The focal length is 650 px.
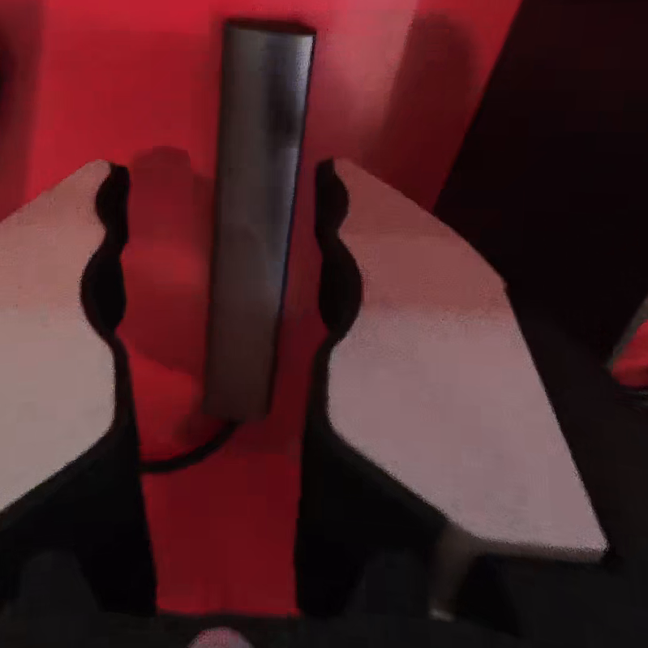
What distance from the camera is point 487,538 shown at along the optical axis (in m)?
0.069

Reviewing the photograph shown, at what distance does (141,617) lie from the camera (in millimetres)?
56

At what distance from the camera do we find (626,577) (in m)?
0.068

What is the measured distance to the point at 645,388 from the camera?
23.2 centimetres

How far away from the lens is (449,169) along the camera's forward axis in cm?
17.4

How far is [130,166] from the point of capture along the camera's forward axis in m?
0.161

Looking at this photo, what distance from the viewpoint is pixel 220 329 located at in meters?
0.188

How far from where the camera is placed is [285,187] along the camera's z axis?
0.530 feet

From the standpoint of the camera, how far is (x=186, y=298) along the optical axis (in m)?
0.190
